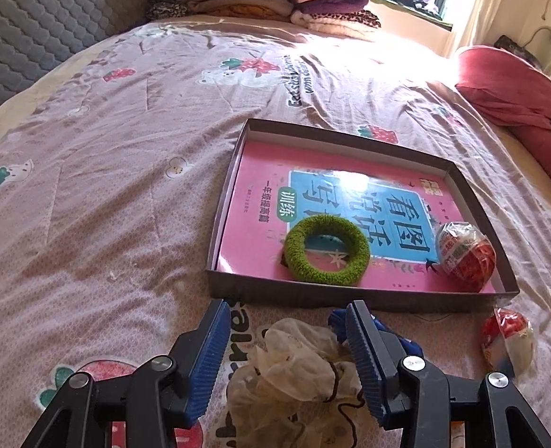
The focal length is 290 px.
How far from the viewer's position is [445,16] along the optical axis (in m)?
2.218

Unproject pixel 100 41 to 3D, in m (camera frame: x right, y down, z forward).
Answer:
(-0.576, -0.592, 0.686)

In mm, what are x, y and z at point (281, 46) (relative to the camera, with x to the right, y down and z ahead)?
(10, -453, 651)

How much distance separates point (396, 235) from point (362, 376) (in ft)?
0.738

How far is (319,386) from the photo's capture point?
0.134 m

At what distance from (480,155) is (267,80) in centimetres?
44.5

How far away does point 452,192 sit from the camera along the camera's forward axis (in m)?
0.354

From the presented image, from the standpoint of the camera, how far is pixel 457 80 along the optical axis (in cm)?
72.1

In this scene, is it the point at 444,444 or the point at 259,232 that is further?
the point at 259,232

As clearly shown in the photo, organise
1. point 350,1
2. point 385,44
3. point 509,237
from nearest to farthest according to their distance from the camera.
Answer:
point 509,237
point 350,1
point 385,44

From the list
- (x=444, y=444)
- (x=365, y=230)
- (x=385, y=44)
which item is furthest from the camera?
(x=385, y=44)

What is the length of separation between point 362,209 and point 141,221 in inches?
8.79

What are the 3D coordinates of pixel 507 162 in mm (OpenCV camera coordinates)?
(476, -132, 454)

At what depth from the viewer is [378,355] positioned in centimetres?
8.0

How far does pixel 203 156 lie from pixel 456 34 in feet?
9.982

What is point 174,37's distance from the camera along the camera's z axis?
612 millimetres

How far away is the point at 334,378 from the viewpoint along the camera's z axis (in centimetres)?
13.9

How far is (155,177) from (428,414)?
29.8 cm

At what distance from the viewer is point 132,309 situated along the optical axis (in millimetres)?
196

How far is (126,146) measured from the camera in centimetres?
31.5

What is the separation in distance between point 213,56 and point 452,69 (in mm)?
770

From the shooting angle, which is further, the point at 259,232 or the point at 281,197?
the point at 281,197

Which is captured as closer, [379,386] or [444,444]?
[444,444]
